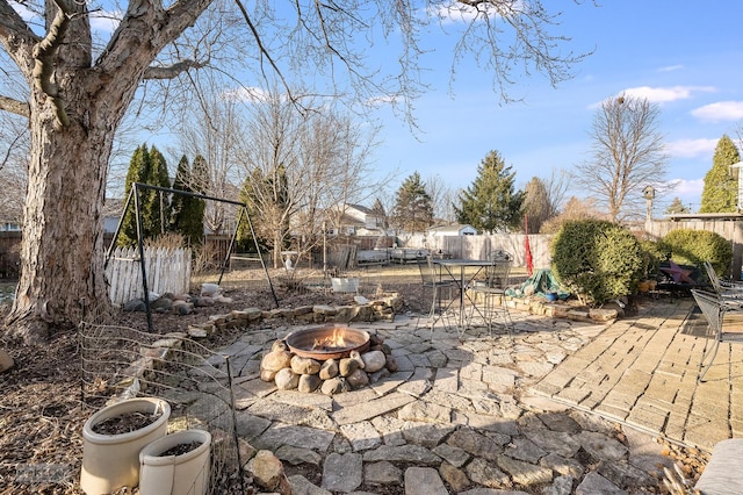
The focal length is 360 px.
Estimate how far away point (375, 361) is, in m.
3.215
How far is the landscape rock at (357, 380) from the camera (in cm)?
302.5
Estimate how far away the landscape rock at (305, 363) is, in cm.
305.1
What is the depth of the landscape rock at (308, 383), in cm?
296.5
